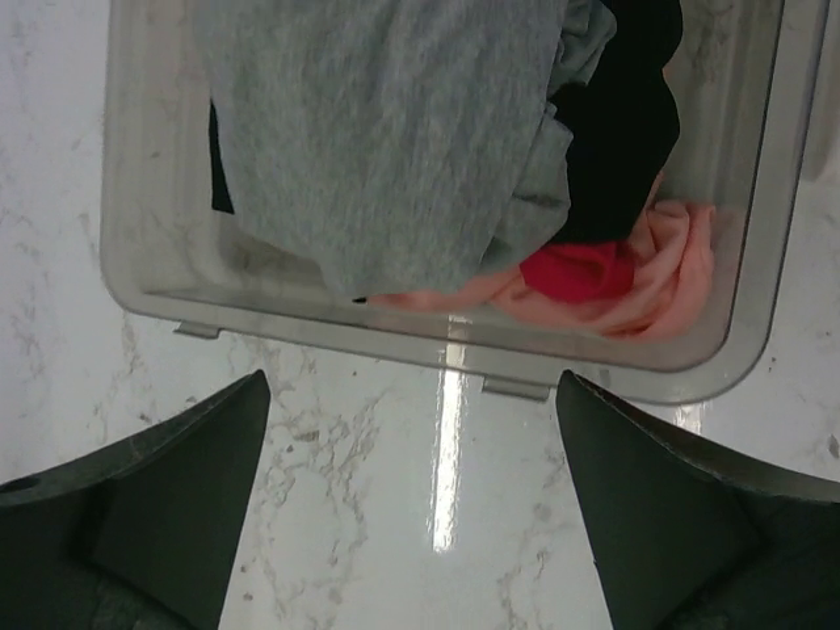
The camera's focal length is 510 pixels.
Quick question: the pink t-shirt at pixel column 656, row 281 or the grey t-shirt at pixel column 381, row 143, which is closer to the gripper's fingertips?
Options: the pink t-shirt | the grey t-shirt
the grey t-shirt
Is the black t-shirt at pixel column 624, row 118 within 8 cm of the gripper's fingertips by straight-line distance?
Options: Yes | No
No
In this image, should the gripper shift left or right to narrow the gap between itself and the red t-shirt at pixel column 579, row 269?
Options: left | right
right
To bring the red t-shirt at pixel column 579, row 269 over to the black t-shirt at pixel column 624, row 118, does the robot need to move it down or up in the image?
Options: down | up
up
